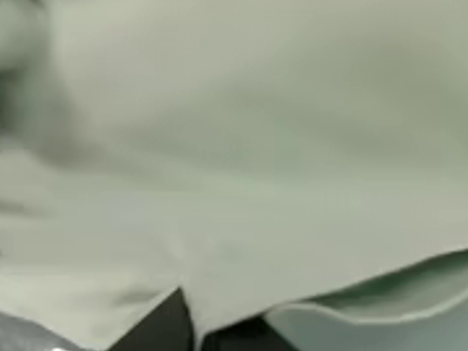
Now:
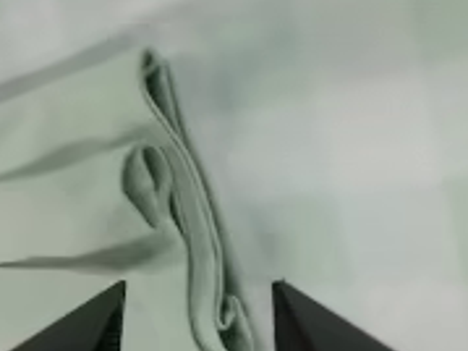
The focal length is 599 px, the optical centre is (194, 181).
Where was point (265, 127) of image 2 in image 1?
out of view
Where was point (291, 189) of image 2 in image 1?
out of view
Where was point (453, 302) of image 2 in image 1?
out of view
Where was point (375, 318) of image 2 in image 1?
out of view
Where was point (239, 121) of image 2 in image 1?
out of view
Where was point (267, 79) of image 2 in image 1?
out of view
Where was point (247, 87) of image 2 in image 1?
out of view
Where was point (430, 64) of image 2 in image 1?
out of view
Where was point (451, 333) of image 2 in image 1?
out of view
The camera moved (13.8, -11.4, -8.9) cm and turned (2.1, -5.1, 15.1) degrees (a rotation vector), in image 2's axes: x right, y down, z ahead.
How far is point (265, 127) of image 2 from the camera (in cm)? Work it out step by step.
In image 1: out of view, so can't triangulate
Depth: about 24.4 cm
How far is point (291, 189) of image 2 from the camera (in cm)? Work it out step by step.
In image 1: out of view, so can't triangulate
Depth: about 24.4 cm
